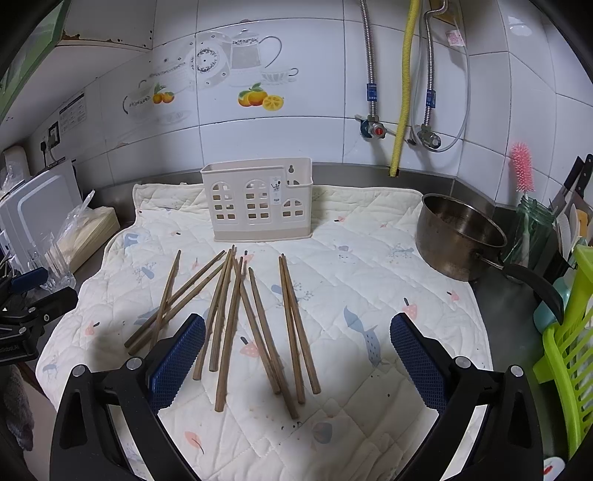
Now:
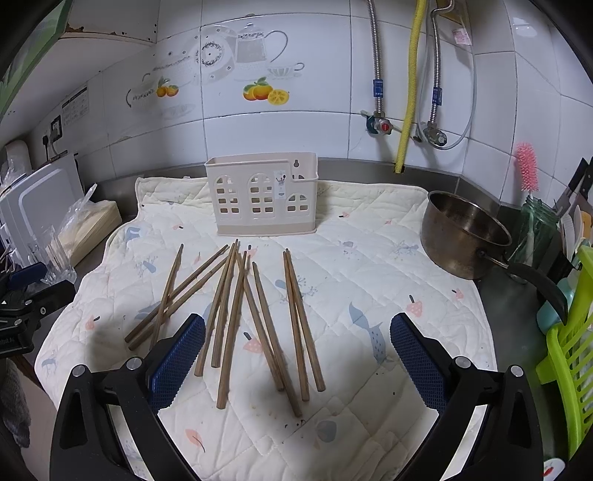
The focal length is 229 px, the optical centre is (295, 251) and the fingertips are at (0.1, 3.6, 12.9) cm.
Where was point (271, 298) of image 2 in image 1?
[267, 303]
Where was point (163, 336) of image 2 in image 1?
[163, 337]
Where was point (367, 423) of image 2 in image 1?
[363, 425]
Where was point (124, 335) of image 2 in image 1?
[124, 340]
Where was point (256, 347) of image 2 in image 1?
[252, 351]
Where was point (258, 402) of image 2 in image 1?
[255, 405]
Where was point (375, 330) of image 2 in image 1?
[370, 333]
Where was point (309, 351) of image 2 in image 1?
[305, 355]
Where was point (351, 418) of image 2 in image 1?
[347, 420]
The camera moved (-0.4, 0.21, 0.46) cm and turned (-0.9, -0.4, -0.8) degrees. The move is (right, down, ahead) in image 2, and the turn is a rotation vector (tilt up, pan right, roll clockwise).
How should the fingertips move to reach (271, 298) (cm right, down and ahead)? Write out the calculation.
Same point in image 1: (267, 303)
Lens distortion: small
Corrected for the turn = (267, 303) rotated by (0.9, 0.4, 0.8) degrees = (268, 299)
Disparity in x = 268 - 271 = -3 px, too small to triangulate
Depth ≈ 29.9 cm
Right of the camera ≈ -3.2 cm
Down from the camera ≈ 6.3 cm
Offset = (right, down, depth) - fingertips = (-3.2, 6.3, 29.9) - (0.1, 3.6, 12.9) = (-3.3, 2.7, 17.0) cm
Between the fingers? no
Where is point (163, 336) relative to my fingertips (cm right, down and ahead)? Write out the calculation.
Same point in image 1: (163, 337)
Lens distortion: too large to triangulate
Depth ≈ 24.0 cm
Right of the camera ≈ -16.7 cm
Down from the camera ≈ 10.7 cm
Offset = (right, down, depth) - fingertips = (-16.7, 10.7, 24.0) - (0.1, 3.6, 12.9) = (-16.8, 7.1, 11.1) cm
Between the fingers? no
